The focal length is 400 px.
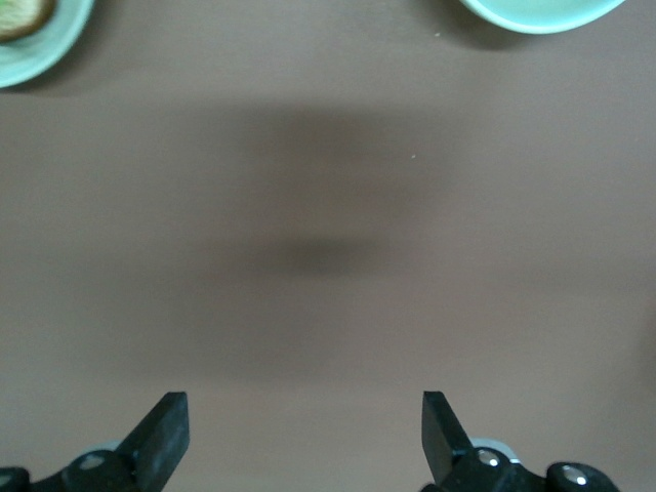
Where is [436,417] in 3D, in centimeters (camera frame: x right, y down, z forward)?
(3.4, 5.4, 12.8)

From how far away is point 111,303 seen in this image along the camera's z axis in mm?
348

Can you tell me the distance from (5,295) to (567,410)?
0.549 metres

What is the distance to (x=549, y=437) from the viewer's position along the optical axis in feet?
1.398

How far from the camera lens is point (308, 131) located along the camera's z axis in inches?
11.45

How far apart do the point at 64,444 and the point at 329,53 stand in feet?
1.532

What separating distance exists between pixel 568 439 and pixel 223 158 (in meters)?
0.455

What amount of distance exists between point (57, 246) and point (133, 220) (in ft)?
0.232

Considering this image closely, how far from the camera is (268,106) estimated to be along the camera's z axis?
0.283 m

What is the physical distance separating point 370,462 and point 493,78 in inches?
15.60

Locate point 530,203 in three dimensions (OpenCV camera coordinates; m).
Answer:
(0.160, -0.038, 0.317)

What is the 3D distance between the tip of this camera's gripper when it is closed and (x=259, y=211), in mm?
182

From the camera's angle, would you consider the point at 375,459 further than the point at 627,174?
Yes

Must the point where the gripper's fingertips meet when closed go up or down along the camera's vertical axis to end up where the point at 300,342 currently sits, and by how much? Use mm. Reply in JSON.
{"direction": "down", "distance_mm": 23}

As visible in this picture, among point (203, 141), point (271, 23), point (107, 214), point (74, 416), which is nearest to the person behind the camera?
point (271, 23)

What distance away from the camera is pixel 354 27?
0.264 m

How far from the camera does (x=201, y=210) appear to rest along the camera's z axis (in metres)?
0.313

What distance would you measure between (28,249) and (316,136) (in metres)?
0.256

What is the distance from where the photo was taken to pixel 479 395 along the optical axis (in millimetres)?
399

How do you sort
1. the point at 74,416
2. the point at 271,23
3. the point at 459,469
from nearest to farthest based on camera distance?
the point at 459,469 → the point at 271,23 → the point at 74,416

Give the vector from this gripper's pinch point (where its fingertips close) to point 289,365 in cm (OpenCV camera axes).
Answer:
(-2.9, 4.7, 21.4)

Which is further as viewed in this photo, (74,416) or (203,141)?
(74,416)

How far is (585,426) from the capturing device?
0.420 metres

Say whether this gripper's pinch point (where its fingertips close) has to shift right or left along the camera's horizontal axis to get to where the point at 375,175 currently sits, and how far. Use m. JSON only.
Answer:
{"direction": "right", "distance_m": 0.044}

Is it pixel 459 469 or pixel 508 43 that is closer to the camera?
pixel 459 469

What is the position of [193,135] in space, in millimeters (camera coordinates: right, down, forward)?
(-101, -84, 290)

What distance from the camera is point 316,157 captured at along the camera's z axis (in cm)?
29.8
